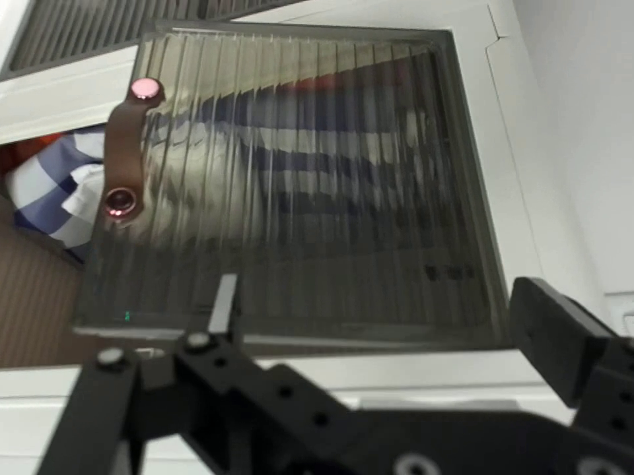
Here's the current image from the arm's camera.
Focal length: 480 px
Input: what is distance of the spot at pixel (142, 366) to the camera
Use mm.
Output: 107 mm
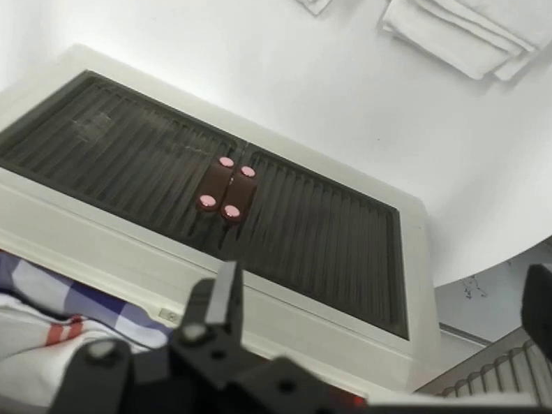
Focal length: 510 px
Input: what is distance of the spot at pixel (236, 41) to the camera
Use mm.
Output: 582 mm
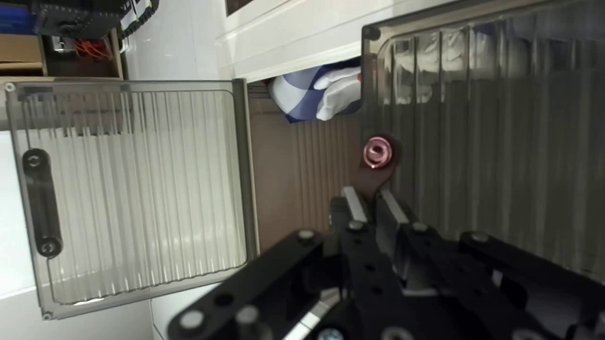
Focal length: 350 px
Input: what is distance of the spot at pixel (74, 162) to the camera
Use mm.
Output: 306 mm
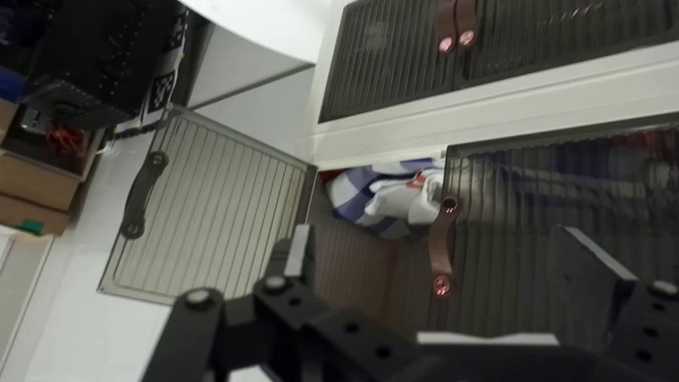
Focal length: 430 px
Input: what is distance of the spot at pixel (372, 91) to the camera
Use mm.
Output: 506 mm
